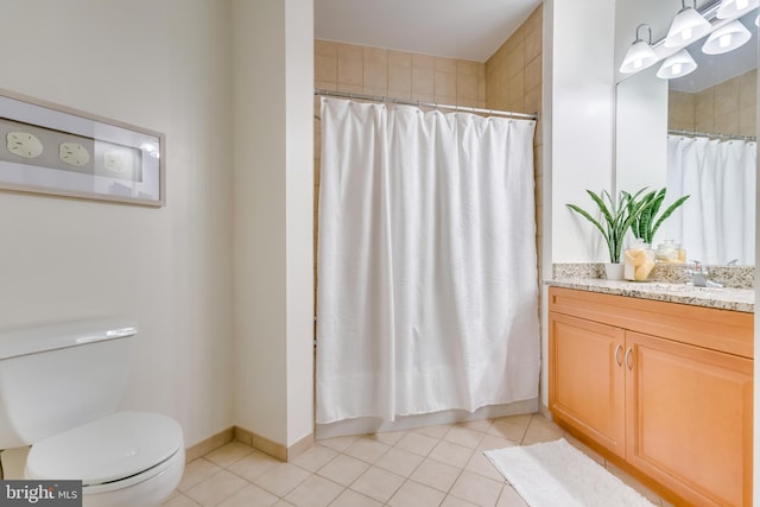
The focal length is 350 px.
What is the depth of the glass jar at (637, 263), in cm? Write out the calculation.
Edges: (639, 240), (639, 281)
True size ≈ 22.3 cm
Apparent size = 281 − 240 = 41 px
Depth = focal length × true size / apparent size = 350 × 22.3 / 41 = 190.4 cm
